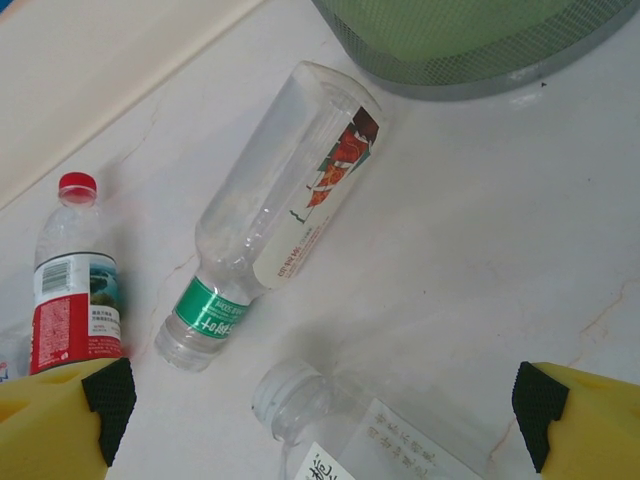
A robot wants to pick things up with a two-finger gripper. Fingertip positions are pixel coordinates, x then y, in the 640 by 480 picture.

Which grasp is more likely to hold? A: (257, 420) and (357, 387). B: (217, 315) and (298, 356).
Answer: A

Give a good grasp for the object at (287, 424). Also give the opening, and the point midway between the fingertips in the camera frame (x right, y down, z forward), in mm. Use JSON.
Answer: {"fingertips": [[283, 462], [315, 339]], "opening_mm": 68, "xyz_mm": [-10, 91, 224]}

